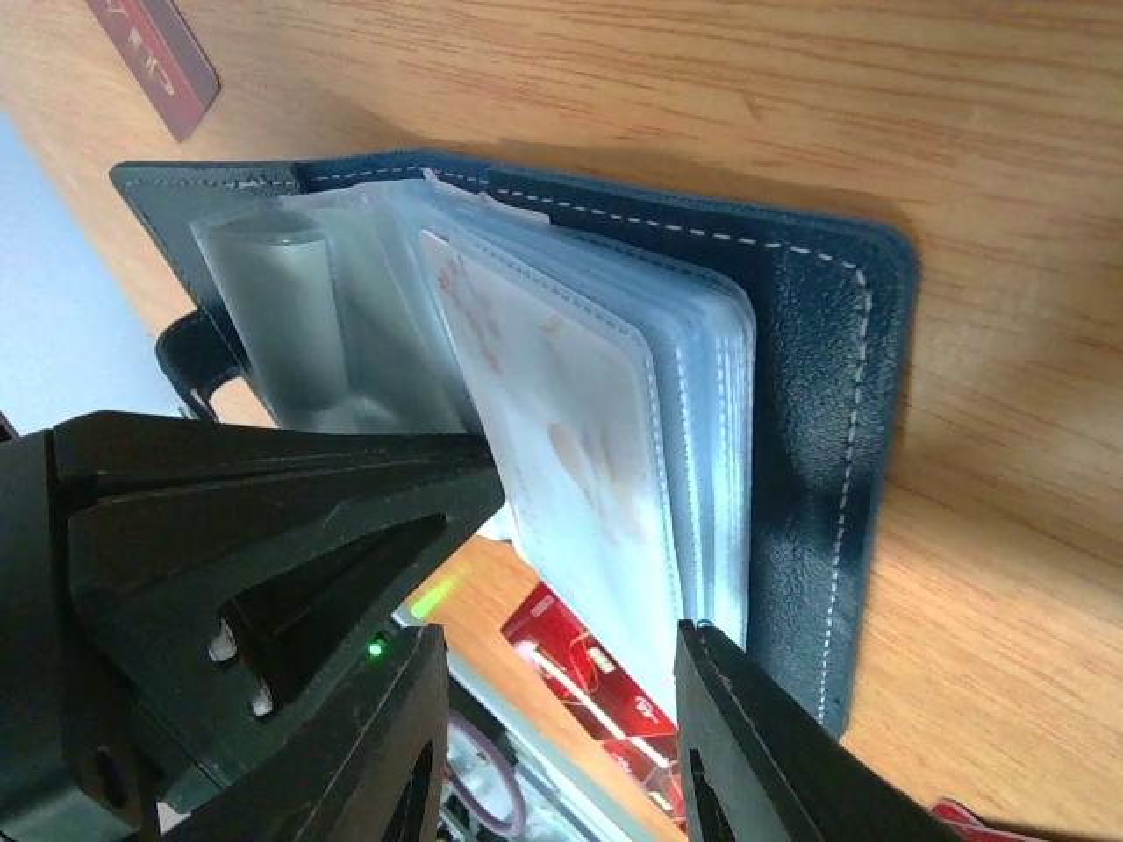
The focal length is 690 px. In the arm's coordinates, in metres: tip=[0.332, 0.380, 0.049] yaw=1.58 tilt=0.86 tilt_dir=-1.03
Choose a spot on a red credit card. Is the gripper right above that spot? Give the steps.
Red credit card: at (150, 34)
Spot straight below the gripper: (647, 575)
Gap right in the image ≈ -0.167 m
Gap up in the image ≈ 0.034 m
Image right, in the arm's axes = (cos(yaw), sin(yaw)) = (cos(1.58), sin(1.58)) = (-0.009, 1.000)
Image up, in the arm's axes = (-sin(yaw), cos(yaw)) = (-1.000, -0.009)
Move = gap right × image right + gap up × image up = -0.167 × (-0.009, 1.000) + 0.034 × (-1.000, -0.009) = (-0.032, -0.167) m
Goal = tip + move = (0.332, 0.380) + (-0.032, -0.167) = (0.300, 0.213) m
Length of the move = √((-0.032)² + (-0.167)²) = 0.170 m
Lined up (within 0.02 m)? 0.170 ≥ 0.02, so no
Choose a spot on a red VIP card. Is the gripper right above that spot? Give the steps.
Red VIP card: at (602, 697)
Spot straight below the gripper: (647, 575)
Gap right in the image ≈ -0.019 m
Gap up in the image ≈ -0.126 m
Image right, in the arm's axes = (cos(yaw), sin(yaw)) = (cos(1.58), sin(1.58)) = (-0.009, 1.000)
Image up, in the arm's axes = (-sin(yaw), cos(yaw)) = (-1.000, -0.009)
Move = gap right × image right + gap up × image up = -0.019 × (-0.009, 1.000) + (-0.126) × (-1.000, -0.009) = (0.126, -0.018) m
Goal = tip + move = (0.332, 0.380) + (0.126, -0.018) = (0.458, 0.362) m
Length of the move = √(0.126² + (-0.018)²) = 0.127 m
Lined up (within 0.02 m)? 0.127 ≥ 0.02, so no
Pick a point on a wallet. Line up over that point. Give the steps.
Wallet: at (829, 281)
Spot straight below the gripper: (647, 575)
Gap right in the image ≈ 0.005 m
Gap up in the image ≈ 0.050 m
Image right, in the arm's axes = (cos(yaw), sin(yaw)) = (cos(1.58), sin(1.58)) = (-0.009, 1.000)
Image up, in the arm's axes = (-sin(yaw), cos(yaw)) = (-1.000, -0.009)
Move = gap right × image right + gap up × image up = 0.005 × (-0.009, 1.000) + 0.050 × (-1.000, -0.009) = (-0.050, 0.005) m
Goal = tip + move = (0.332, 0.380) + (-0.050, 0.005) = (0.282, 0.385) m
Length of the move = √((-0.050)² + 0.005²) = 0.050 m
Lined up already (within 0.02 m)? 0.050 ≥ 0.02, so no
